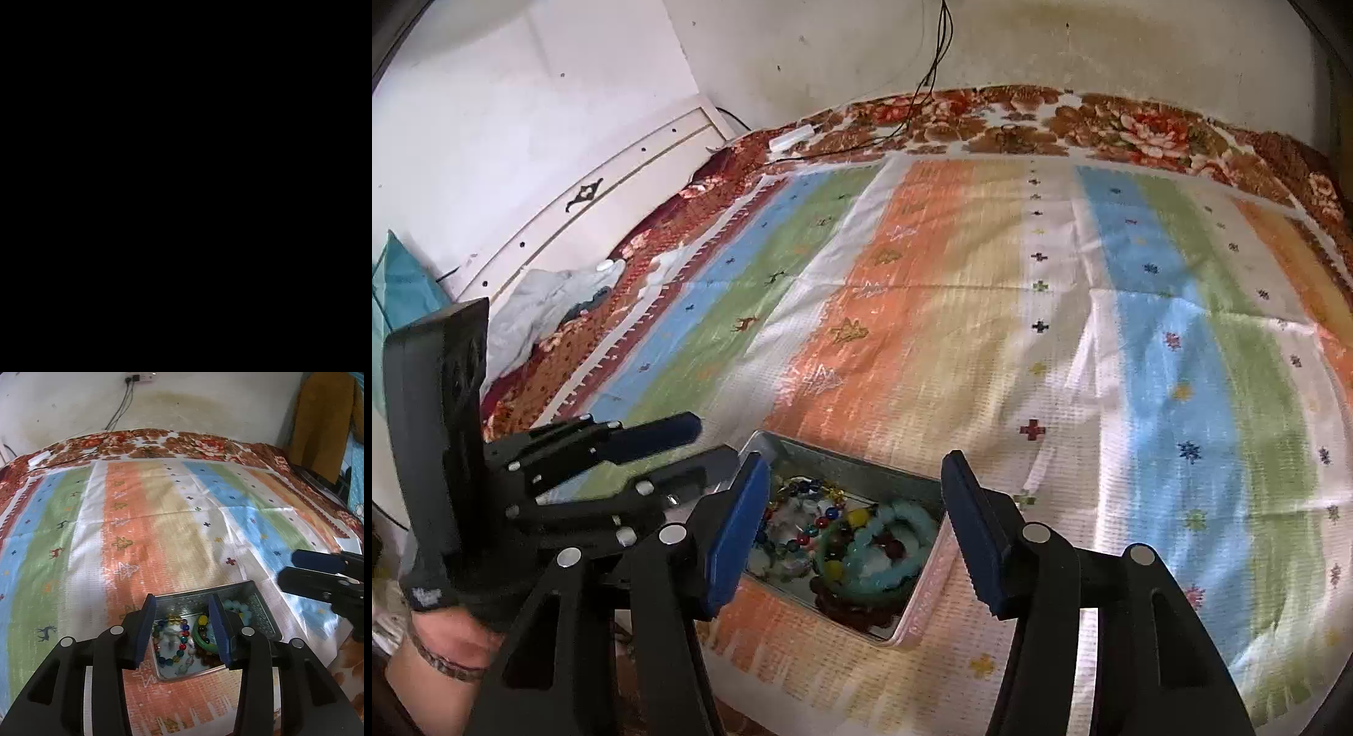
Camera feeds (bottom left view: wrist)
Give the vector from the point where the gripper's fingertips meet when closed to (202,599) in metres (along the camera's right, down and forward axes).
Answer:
(0.026, 0.020, 0.078)

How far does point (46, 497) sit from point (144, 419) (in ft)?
2.478

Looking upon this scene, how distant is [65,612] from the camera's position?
202mm

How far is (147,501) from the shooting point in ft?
1.409

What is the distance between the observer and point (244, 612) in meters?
0.217

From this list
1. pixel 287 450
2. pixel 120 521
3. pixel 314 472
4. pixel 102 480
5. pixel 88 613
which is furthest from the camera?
pixel 287 450

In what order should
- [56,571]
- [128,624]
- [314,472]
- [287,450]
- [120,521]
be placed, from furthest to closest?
[287,450]
[314,472]
[120,521]
[56,571]
[128,624]

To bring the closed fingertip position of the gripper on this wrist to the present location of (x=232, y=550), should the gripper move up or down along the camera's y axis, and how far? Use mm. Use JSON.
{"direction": "up", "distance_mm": 45}

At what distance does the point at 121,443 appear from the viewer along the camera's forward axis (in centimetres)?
75.4

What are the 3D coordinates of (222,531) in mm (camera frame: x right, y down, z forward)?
(92, -51, 381)

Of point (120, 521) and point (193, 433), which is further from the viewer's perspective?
point (193, 433)

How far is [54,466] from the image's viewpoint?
57.0 centimetres

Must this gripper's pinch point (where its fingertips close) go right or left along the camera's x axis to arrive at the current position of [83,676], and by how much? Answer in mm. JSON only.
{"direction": "left", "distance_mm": 45}

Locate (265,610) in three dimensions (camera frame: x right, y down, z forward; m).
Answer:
(0.102, 0.068, 0.183)

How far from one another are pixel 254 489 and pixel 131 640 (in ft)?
2.291

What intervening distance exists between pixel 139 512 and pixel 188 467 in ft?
1.283

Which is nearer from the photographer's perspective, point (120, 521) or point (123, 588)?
point (123, 588)

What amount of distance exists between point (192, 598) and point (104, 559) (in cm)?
17.7

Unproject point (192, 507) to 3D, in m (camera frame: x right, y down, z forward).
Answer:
(0.027, -0.122, 0.434)

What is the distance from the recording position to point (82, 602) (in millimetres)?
220

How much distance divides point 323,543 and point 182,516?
1.575 ft

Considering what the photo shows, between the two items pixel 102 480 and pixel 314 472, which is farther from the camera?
pixel 314 472

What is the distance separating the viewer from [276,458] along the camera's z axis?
0.939m

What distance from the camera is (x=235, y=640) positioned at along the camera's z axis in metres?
0.072

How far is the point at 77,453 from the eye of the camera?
65.6 centimetres

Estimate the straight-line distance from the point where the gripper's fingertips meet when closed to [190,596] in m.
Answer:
0.067

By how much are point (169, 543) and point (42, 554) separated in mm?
271
